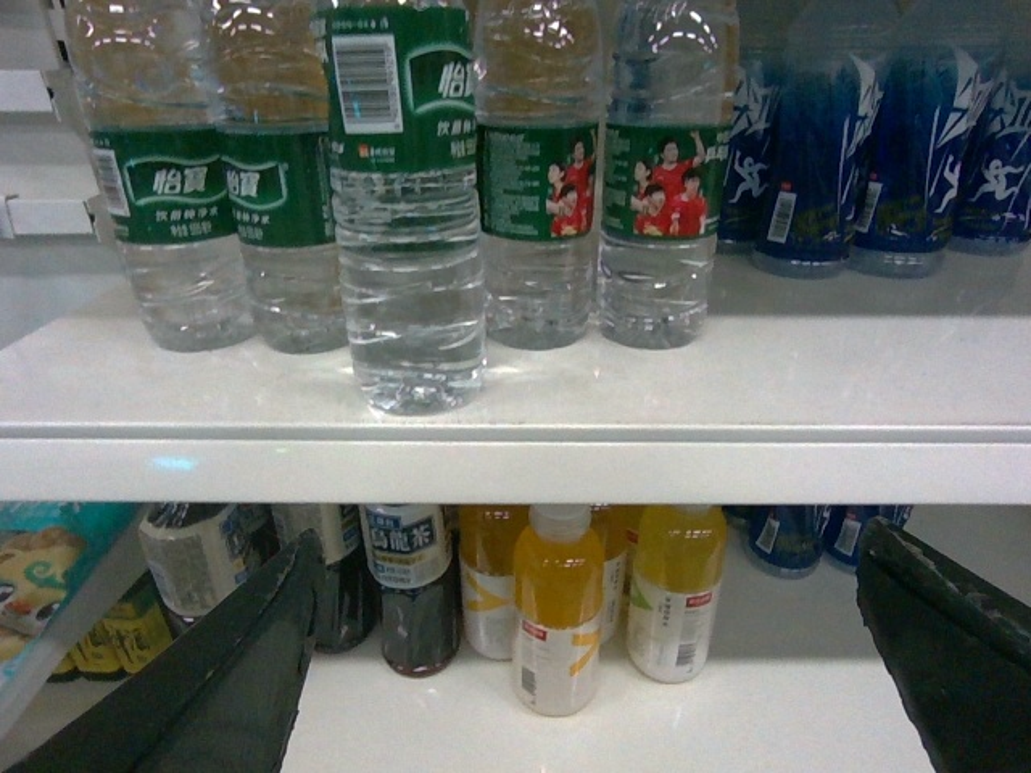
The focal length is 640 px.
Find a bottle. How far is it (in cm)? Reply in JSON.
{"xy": [137, 60], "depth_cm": 29.2}
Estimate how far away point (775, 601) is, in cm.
59.5
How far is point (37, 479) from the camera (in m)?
0.288
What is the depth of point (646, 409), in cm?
30.3
